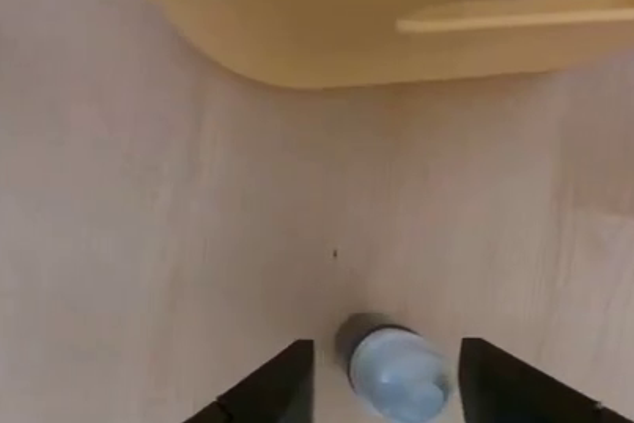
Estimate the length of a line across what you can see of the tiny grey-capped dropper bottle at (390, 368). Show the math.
True span ≈ 1.8 cm
Opposite edges: (361, 397), (423, 336)
Span in the image = sqrt((423 - 361)^2 + (397 - 336)^2) = 87 px
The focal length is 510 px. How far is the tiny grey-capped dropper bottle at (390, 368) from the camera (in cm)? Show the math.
Depth = focal length * true span / span in the image = 510 * 1.8 / 87 = 10.6 cm
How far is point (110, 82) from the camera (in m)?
0.118
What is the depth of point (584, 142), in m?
0.140
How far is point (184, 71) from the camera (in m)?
0.120
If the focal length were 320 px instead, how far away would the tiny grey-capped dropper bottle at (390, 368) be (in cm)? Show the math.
Depth = focal length * true span / span in the image = 320 * 1.8 / 87 = 6.6 cm
